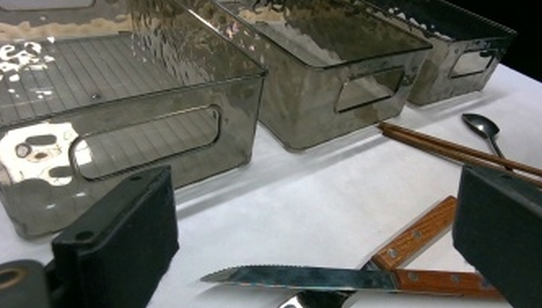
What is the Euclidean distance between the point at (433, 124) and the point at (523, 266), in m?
0.315
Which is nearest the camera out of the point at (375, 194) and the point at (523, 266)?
point at (523, 266)
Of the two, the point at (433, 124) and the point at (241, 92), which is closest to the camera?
point at (241, 92)
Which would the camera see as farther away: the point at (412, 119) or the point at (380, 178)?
point at (412, 119)
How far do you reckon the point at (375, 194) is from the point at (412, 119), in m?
0.137
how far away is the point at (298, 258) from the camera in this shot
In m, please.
0.209
